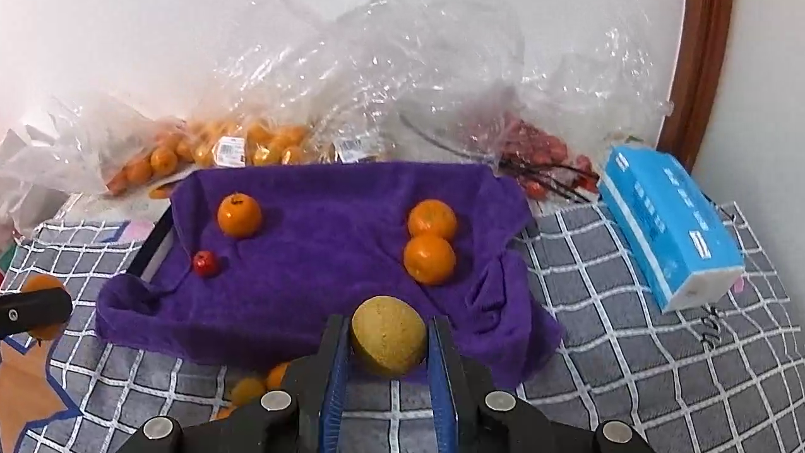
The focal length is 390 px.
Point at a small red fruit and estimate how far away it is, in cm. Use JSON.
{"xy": [203, 261], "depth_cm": 31.7}
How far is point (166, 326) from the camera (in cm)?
24.8
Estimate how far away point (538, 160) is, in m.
0.40
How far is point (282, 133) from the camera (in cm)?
45.2
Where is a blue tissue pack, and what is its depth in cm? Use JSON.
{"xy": [684, 250], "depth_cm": 23.5}
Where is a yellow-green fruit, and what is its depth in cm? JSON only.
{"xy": [389, 330], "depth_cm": 10.6}
